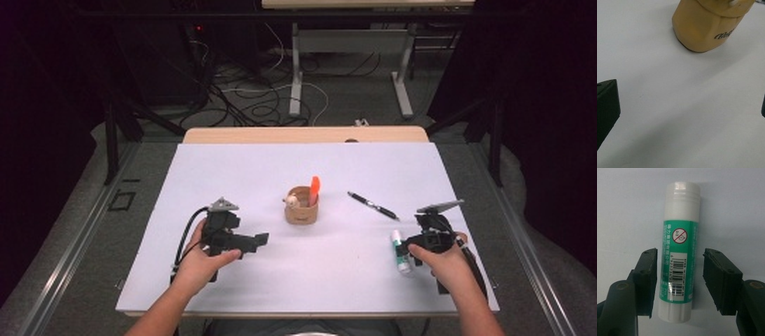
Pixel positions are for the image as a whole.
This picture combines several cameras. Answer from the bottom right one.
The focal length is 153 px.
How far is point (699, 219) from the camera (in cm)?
12.1
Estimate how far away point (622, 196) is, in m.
0.142
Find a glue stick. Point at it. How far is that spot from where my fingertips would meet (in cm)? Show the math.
Where the fingertips would meet: at (679, 260), depth ≈ 11.2 cm
Glue stick: at (678, 252), depth ≈ 10.4 cm
Forward = object depth − fingertip depth = 10.4 − 11.2 = -0.8 cm
Right of the fingertips ≈ -0.1 cm
Down from the fingertips ≈ -0.6 cm
Distance = √(forward² + right² + down²) = √((-0.8)² + (-0.1)² + (-0.6)²) = 1.0 cm
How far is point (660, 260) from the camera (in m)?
0.132
